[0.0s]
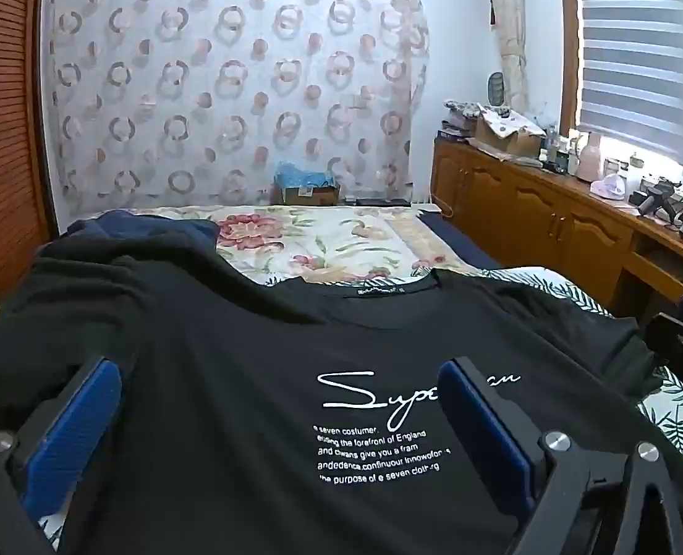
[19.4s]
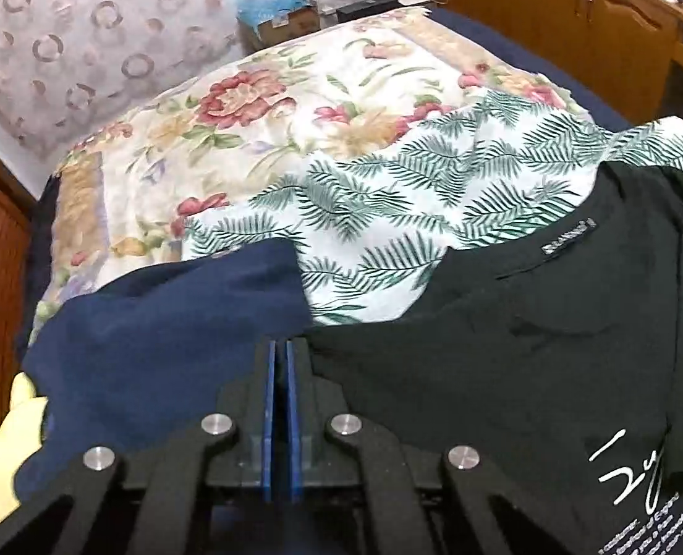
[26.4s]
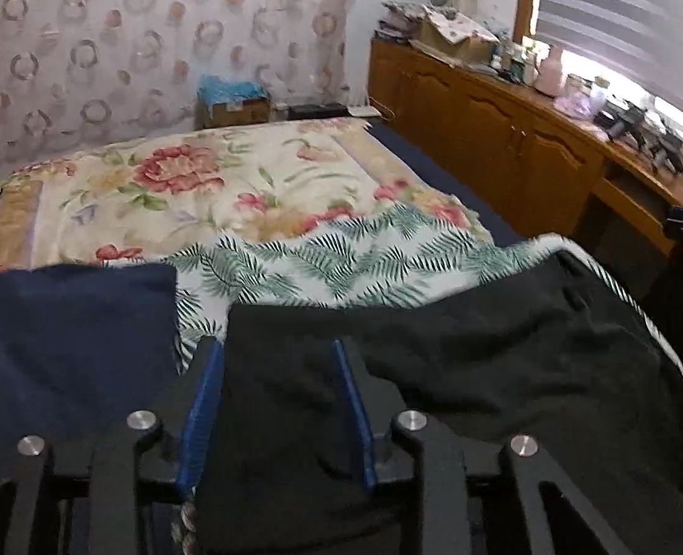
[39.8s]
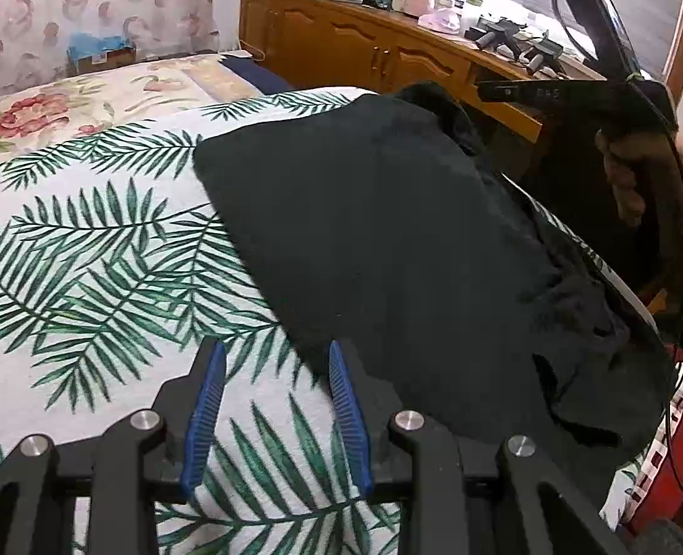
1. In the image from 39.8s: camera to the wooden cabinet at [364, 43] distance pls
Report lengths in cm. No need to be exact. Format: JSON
{"estimate_cm": 134}
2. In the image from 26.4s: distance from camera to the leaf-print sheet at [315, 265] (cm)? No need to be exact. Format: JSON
{"estimate_cm": 74}
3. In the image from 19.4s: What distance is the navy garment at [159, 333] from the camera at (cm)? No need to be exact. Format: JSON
{"estimate_cm": 15}
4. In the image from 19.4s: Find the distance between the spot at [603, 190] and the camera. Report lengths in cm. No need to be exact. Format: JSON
{"estimate_cm": 27}
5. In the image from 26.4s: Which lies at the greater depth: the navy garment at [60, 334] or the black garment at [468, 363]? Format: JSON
{"estimate": "black garment"}
